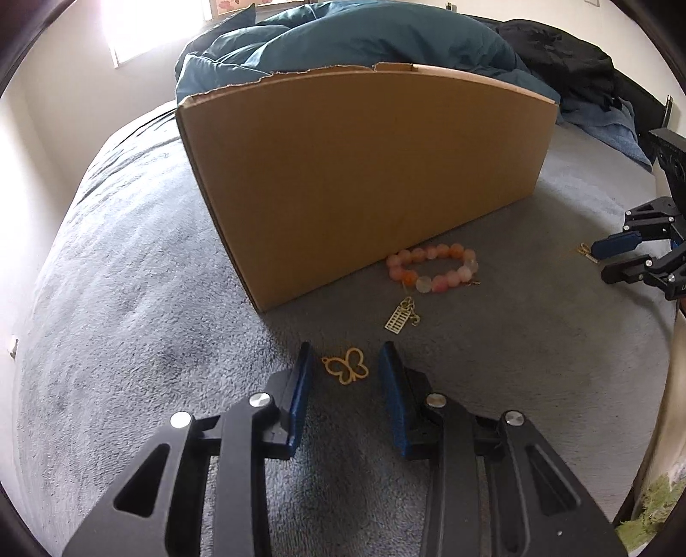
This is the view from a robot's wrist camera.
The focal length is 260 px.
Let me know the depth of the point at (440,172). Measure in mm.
Depth: 131 mm.
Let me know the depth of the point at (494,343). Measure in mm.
Depth: 118 mm.
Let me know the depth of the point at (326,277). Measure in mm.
Depth: 147 mm.
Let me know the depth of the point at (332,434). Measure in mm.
Depth: 97 mm.
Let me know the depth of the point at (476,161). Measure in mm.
Depth: 137 mm.
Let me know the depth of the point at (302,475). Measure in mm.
Depth: 85 mm.
